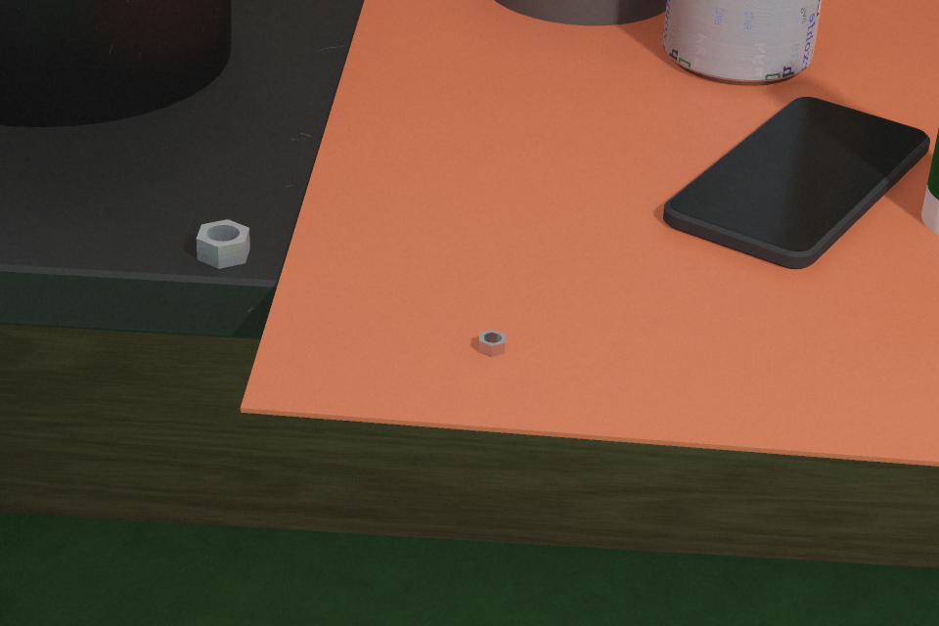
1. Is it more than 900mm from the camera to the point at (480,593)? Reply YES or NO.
YES
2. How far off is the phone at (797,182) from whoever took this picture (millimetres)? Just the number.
785
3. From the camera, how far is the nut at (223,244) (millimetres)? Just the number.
720
